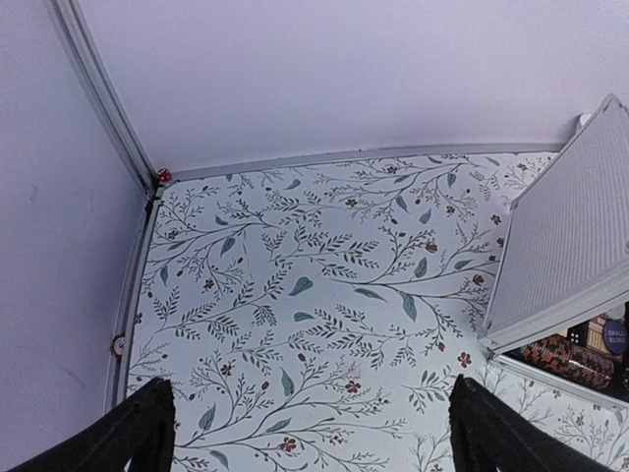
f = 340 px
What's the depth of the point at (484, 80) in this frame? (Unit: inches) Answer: 17.4
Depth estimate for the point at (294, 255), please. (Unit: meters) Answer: 0.426
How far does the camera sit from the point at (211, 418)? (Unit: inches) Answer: 12.2
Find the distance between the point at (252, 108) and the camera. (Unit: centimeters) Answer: 47.5
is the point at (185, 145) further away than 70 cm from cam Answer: no
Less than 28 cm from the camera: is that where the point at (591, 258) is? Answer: yes
